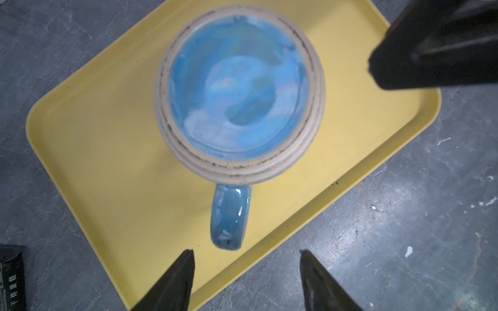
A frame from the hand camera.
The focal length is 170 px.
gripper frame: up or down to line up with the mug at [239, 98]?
Up
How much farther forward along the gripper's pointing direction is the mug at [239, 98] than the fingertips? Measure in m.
About 0.026 metres
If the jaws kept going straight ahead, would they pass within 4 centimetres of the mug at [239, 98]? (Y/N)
N
